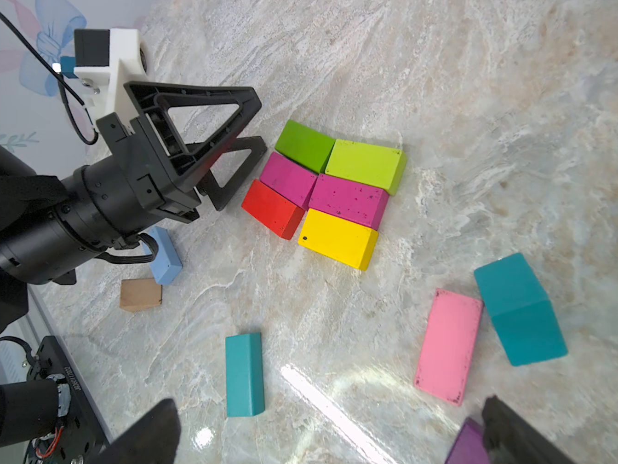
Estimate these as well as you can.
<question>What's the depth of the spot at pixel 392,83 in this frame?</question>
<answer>Approx. 10.2in</answer>
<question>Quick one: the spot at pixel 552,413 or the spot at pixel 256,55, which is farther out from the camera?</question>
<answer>The spot at pixel 256,55</answer>
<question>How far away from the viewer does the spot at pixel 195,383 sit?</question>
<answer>Approx. 12.1in</answer>
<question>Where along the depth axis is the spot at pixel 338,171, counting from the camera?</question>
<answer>Approx. 10.0in</answer>
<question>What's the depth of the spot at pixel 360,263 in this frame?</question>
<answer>Approx. 8.9in</answer>
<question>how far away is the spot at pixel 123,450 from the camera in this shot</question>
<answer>Approx. 3.0in</answer>
